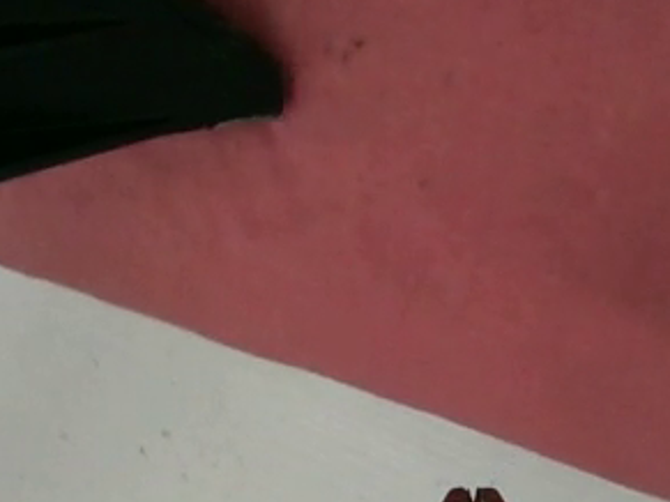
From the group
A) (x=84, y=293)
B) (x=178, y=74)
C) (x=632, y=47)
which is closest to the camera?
(x=632, y=47)

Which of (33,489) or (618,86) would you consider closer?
(618,86)

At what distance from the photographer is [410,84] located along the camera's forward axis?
0.691 ft

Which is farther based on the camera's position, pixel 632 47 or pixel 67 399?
pixel 67 399

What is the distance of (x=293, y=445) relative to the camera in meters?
0.275

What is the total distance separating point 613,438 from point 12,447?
23.8 cm

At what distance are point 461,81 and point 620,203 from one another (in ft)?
0.145

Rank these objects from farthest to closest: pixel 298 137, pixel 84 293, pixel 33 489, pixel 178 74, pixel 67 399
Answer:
pixel 33 489, pixel 67 399, pixel 84 293, pixel 298 137, pixel 178 74

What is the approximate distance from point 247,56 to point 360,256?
0.054m

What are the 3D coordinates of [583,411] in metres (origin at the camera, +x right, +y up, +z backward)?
(0.059, -0.038, -0.208)

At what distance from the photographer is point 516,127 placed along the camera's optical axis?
201mm

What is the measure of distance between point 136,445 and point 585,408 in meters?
0.167

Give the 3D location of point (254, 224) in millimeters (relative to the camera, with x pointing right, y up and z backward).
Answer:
(-20, 6, -241)

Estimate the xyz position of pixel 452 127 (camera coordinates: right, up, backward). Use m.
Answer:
(0.027, 0.028, -0.209)

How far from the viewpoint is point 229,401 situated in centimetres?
28.4

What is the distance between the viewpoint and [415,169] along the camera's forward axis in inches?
8.50

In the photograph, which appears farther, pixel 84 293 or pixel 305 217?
pixel 84 293

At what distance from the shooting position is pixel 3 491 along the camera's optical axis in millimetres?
365

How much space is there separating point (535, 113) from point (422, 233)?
40mm

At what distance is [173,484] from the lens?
0.310 metres

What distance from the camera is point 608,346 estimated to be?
201mm

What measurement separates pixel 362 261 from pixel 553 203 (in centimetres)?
5.2

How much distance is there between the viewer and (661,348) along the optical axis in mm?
194
